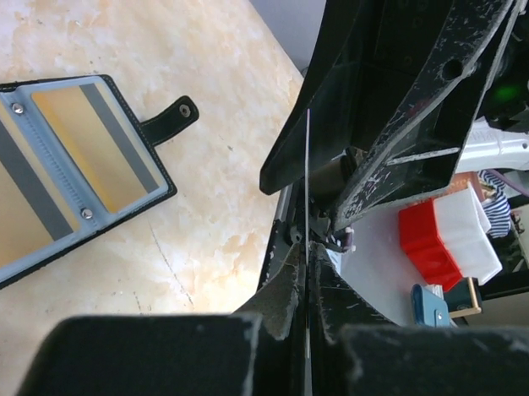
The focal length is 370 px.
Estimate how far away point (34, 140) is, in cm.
21.1
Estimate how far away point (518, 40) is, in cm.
23.3
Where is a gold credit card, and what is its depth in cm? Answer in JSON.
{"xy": [86, 118], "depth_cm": 24.3}
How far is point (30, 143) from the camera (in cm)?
20.9
